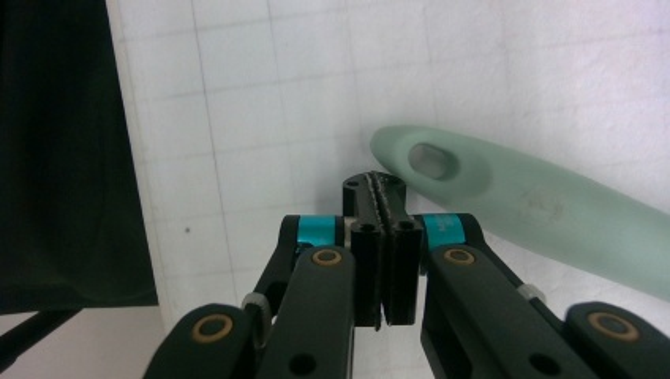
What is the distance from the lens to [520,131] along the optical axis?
0.109m

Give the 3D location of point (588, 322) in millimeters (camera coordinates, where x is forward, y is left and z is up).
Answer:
(51, -38, -20)

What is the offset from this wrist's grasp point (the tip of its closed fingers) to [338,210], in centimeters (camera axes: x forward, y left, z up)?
(0.0, 0.7, -0.1)

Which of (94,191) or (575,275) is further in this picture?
(94,191)

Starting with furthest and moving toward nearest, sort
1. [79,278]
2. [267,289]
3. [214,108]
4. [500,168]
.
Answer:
[79,278]
[214,108]
[500,168]
[267,289]

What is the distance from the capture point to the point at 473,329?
0.051 m

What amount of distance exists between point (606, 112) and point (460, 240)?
0.079 metres

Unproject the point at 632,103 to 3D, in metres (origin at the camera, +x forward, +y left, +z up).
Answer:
(0.108, -0.094, 0.027)

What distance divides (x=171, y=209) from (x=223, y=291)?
32 millimetres

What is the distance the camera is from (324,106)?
0.110 meters

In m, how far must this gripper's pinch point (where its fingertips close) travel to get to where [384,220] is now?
0.037

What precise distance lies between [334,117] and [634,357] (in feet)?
0.289

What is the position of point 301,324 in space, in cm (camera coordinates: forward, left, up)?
(5.0, 0.5, -2.0)

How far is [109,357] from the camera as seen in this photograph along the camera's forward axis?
2.627ft

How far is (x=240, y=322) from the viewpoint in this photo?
52mm

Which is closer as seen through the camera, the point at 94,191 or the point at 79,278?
the point at 94,191

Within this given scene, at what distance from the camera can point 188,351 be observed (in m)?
0.048

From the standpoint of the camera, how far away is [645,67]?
107 millimetres

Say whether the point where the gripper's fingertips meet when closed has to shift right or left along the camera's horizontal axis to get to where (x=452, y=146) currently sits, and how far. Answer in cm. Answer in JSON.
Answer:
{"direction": "right", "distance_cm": 2.2}

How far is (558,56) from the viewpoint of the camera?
107 mm

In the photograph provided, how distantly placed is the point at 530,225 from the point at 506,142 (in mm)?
32

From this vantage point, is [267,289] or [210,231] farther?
[210,231]

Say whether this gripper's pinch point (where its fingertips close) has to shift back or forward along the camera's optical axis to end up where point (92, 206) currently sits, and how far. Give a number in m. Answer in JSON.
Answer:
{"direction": "forward", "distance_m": 0.114}

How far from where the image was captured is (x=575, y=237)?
0.087 metres

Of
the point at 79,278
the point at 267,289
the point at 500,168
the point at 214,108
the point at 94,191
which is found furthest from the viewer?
the point at 79,278

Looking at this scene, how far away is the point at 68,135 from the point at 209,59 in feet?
0.573

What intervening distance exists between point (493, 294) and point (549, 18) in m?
0.096
